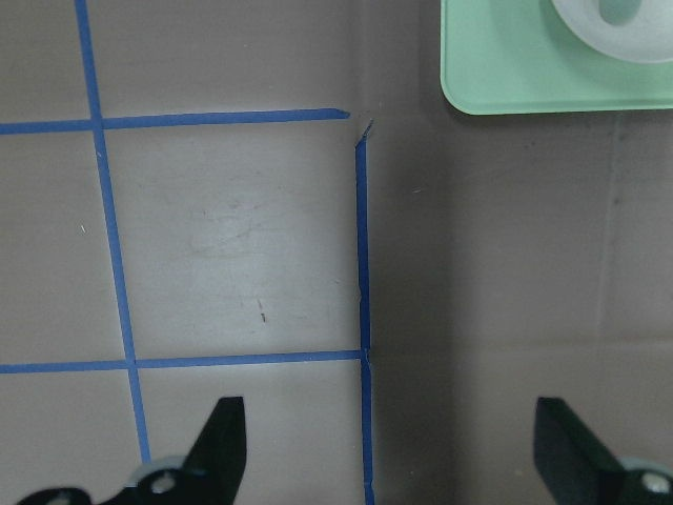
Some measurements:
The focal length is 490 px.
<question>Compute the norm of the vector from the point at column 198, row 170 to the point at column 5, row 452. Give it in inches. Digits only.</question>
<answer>15.0</answer>
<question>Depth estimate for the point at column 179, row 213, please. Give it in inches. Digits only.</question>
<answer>18.5</answer>
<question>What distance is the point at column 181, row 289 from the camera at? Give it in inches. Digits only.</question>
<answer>19.3</answer>
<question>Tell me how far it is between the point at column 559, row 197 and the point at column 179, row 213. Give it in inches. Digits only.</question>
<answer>14.4</answer>
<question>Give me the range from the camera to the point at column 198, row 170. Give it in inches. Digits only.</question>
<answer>18.2</answer>
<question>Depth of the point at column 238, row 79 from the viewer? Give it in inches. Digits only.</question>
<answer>17.4</answer>
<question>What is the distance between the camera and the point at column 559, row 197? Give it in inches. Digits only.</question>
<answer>18.7</answer>
